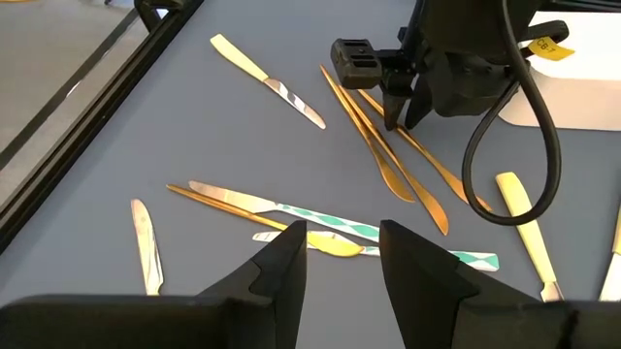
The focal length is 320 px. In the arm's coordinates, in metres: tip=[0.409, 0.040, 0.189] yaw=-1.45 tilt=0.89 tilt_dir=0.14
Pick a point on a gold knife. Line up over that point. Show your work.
Gold knife: at (225, 47)
Spot straight below the gripper: (331, 313)
Offset right in the image ≈ -0.138 m
Offset up in the image ≈ 0.338 m
Image right, in the arm's axes = (cos(yaw), sin(yaw)) = (cos(-1.45), sin(-1.45)) = (0.121, -0.993)
Image up, in the arm's axes = (-sin(yaw), cos(yaw)) = (0.993, 0.121)
Move = offset right * image right + offset up * image up = -0.138 * (0.121, -0.993) + 0.338 * (0.993, 0.121) = (0.319, 0.178) m
New position = tip + move = (0.409, 0.040) + (0.319, 0.178) = (0.728, 0.218) m
Length of the move = sqrt(0.319^2 + 0.178^2) = 0.365 m
Lined up before the move (within 0.02 m)? 0.365 >= 0.02, so no
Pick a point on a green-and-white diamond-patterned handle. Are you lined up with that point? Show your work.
Green-and-white diamond-patterned handle: at (483, 262)
Spot straight below the gripper: (331, 313)
Offset right in the image ≈ 0.141 m
Offset up in the image ≈ 0.041 m
Image right, in the arm's axes = (cos(yaw), sin(yaw)) = (cos(-1.45), sin(-1.45)) = (0.121, -0.993)
Image up, in the arm's axes = (-sin(yaw), cos(yaw)) = (0.993, 0.121)
Move = offset right * image right + offset up * image up = 0.141 * (0.121, -0.993) + 0.041 * (0.993, 0.121) = (0.058, -0.135) m
New position = tip + move = (0.409, 0.040) + (0.058, -0.135) = (0.467, -0.095) m
Length of the move = sqrt(0.058^2 + (-0.135)^2) = 0.147 m
Lined up (within 0.02 m)? 0.147 >= 0.02, so no
